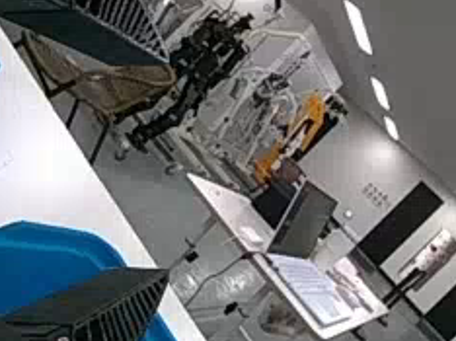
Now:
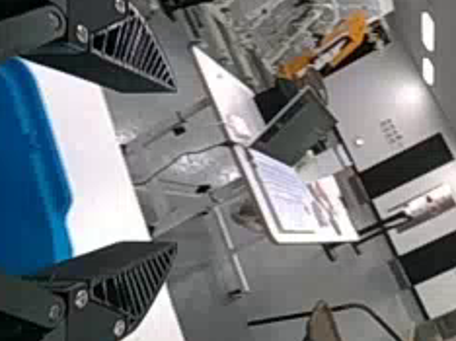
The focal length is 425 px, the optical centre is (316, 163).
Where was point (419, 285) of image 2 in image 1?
[455, 339]
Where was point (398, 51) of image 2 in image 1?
[359, 118]
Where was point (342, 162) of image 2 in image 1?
[352, 239]
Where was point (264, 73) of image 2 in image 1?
[241, 175]
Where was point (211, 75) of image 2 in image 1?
[210, 194]
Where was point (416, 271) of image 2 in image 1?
[446, 326]
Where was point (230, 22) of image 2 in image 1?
[197, 138]
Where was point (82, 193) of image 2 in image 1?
out of view
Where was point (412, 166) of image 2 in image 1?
[407, 221]
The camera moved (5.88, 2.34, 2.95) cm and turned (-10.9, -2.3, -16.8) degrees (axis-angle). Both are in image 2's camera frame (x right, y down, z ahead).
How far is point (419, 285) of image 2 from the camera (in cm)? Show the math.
In image 1: (455, 339)
Lens distortion: small
Without the rotation = (455, 339) rotated by (10.9, 2.3, 16.8) degrees = (422, 285)
Shift in x = 422 - 419 = 3 px, too small to triangulate
Depth by eye ≈ 856.7 cm
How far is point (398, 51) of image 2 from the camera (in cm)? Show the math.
In image 1: (359, 118)
Lens distortion: small
Without the rotation = (359, 118) rotated by (10.9, 2.3, 16.8) degrees = (402, 52)
Shift in x = 402 - 398 = 4 px, too small to triangulate
Depth by eye ≈ 813.9 cm
